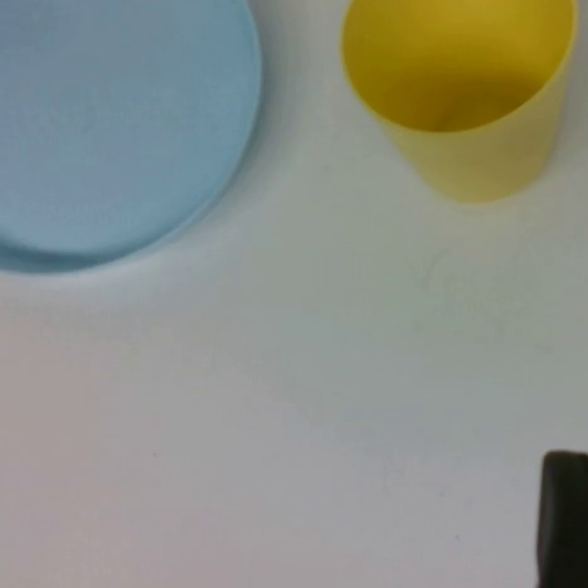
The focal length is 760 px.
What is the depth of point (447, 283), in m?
0.326
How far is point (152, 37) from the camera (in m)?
0.384
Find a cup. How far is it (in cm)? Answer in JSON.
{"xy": [457, 66], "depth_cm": 31.6}
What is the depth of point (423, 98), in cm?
31.5
